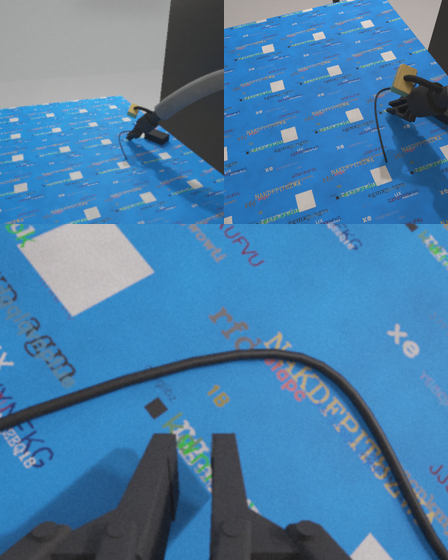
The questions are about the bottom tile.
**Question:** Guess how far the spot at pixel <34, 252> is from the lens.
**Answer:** Approximately 149 mm.

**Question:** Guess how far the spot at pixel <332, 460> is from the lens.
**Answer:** Approximately 152 mm.

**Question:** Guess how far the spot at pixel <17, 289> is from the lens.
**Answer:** Approximately 143 mm.

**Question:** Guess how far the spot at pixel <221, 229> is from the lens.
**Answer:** Approximately 175 mm.

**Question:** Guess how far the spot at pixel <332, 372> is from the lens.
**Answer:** Approximately 160 mm.

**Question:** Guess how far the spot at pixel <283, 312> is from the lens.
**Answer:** Approximately 169 mm.

